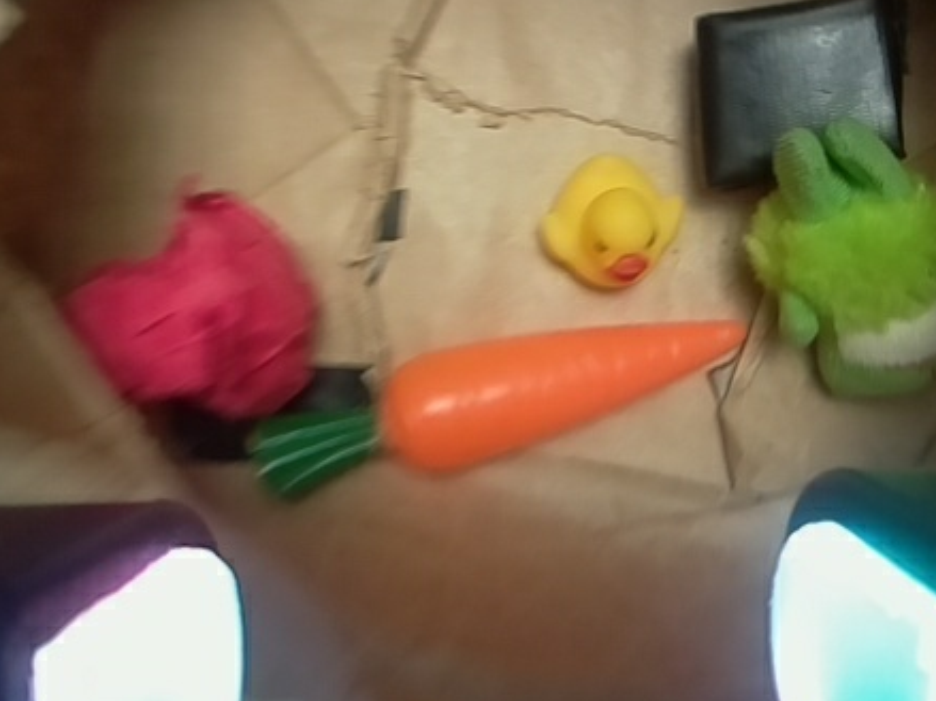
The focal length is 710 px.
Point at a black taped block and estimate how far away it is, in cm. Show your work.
Position in the image: (809, 62)
Opposite edges: (698, 105), (902, 73)
Apparent size = sqrt((902 - 698)^2 + (105 - 73)^2) = 206 px
Actual size ≈ 5.0 cm
Depth = focal length * actual size / apparent size = 710 * 5.0 / 206 = 17.2 cm
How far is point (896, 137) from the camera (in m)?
0.167
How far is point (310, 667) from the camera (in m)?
0.190
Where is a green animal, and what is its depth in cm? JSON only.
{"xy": [856, 243], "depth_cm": 16.2}
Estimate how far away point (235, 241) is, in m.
0.168
